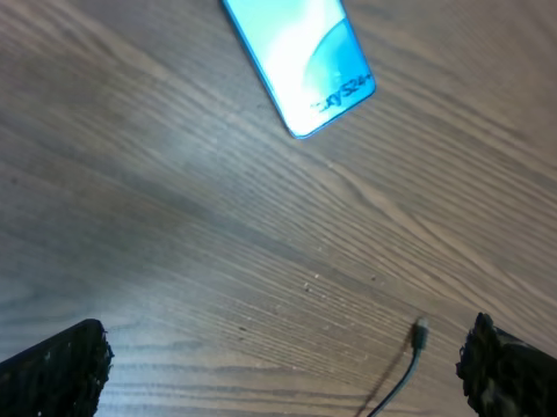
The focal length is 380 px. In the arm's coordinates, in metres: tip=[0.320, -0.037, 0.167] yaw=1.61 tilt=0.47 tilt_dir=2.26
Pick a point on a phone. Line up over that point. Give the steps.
Phone: at (301, 64)
Going straight down, the gripper lands at: (193, 214)
Gap right in the image: about 0.073 m
Gap up in the image: about 0.102 m
Image right, in the arm's axes = (cos(yaw), sin(yaw)) = (cos(1.61), sin(1.61)) = (-0.039, 0.999)
Image up, in the arm's axes = (-sin(yaw), cos(yaw)) = (-0.999, -0.039)
Move = gap right * image right + gap up * image up = 0.073 * (-0.039, 0.999) + 0.102 * (-0.999, -0.039) = (-0.105, 0.069) m
Goal = tip + move = (0.320, -0.037) + (-0.105, 0.069) = (0.215, 0.032) m
Length of the move = sqrt((-0.105)^2 + 0.069^2) = 0.126 m
Already lined up (within 0.02 m)? 0.126 >= 0.02, so no
